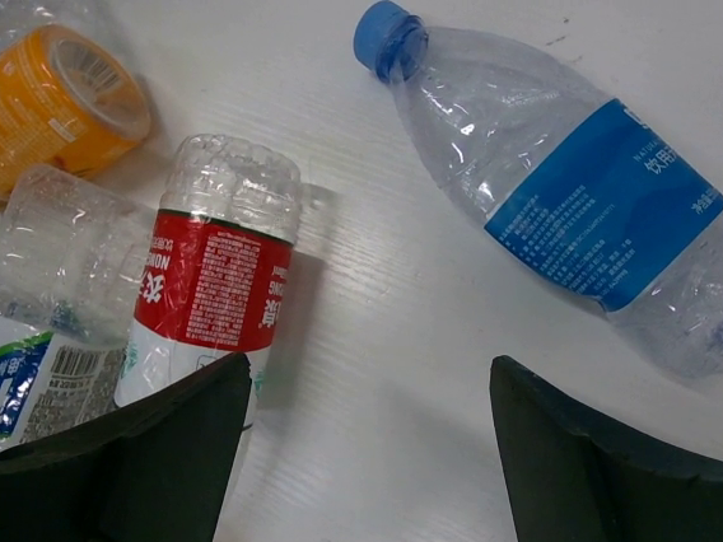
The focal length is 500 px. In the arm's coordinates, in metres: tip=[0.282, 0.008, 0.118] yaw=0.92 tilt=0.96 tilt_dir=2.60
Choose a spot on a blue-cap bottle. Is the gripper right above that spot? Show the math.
Blue-cap bottle: at (579, 202)
Where the gripper would land: (407, 356)
Error right in the picture ≈ 0.073 m
Error up in the picture ≈ 0.061 m
Picture right, in the arm's axes = (cos(yaw), sin(yaw)) = (cos(0.92), sin(0.92)) = (0.606, 0.796)
Picture up, in the arm's axes = (-sin(yaw), cos(yaw)) = (-0.796, 0.606)
Move = error right * picture right + error up * picture up = 0.073 * (0.606, 0.796) + 0.061 * (-0.796, 0.606) = (-0.004, 0.095) m
New position = tip + move = (0.282, 0.008) + (-0.004, 0.095) = (0.278, 0.103) m
Length of the move = sqrt((-0.004)^2 + 0.095^2) = 0.095 m
Lined up (within 0.02 m)? 0.095 >= 0.02, so no
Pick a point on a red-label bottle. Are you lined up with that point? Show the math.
Red-label bottle: at (217, 286)
Where the gripper would land: (407, 356)
Error right in the picture ≈ -0.073 m
Error up in the picture ≈ 0.030 m
Picture right, in the arm's axes = (cos(yaw), sin(yaw)) = (cos(0.92), sin(0.92)) = (0.606, 0.796)
Picture up, in the arm's axes = (-sin(yaw), cos(yaw)) = (-0.796, 0.606)
Move = error right * picture right + error up * picture up = -0.073 * (0.606, 0.796) + 0.030 * (-0.796, 0.606) = (-0.068, -0.040) m
New position = tip + move = (0.282, 0.008) + (-0.068, -0.040) = (0.214, -0.032) m
Length of the move = sqrt((-0.068)^2 + (-0.040)^2) = 0.079 m
Lined up (within 0.02 m)? 0.079 >= 0.02, so no
